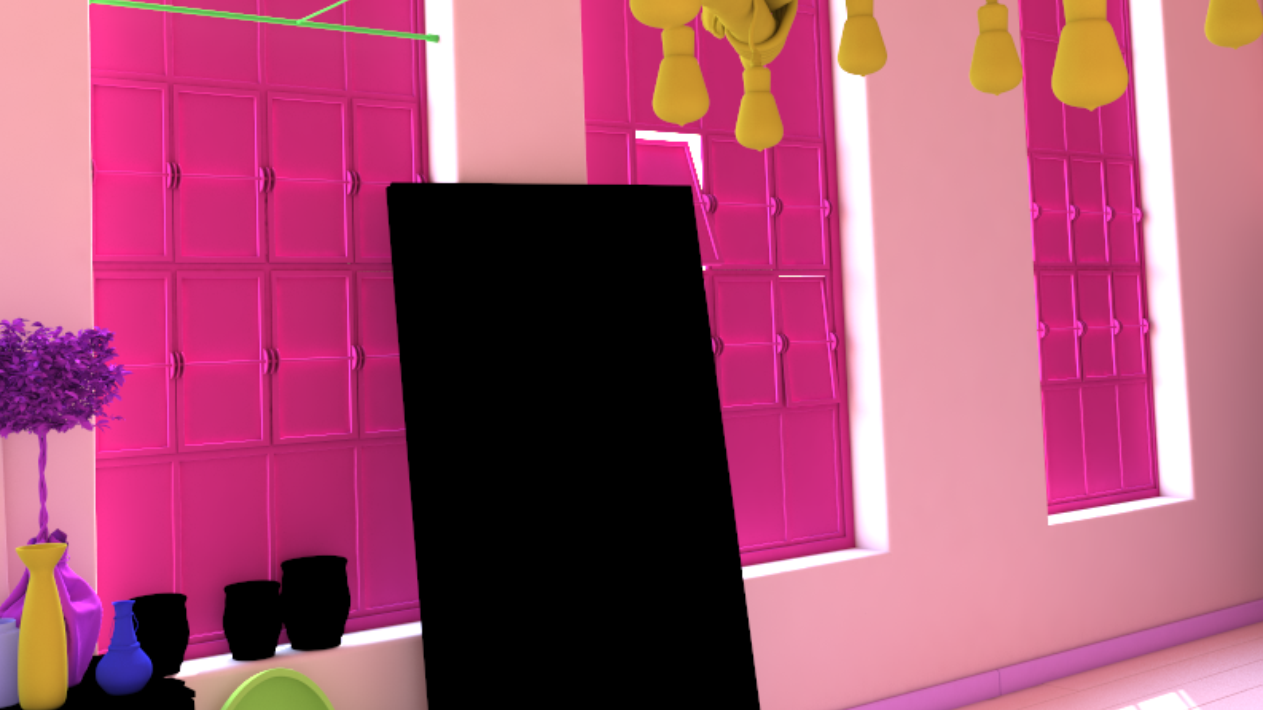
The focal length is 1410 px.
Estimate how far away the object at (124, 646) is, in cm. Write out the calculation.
Endpoints: (115, 601), (141, 690)
Physical size ~ 23.0 cm
Apparent size = sqrt((141 - 115)**2 + (690 - 601)**2) = 93 px
Distance = focal length * physical size / apparent size = 1410 * 23.0 / 93 = 348.7 cm
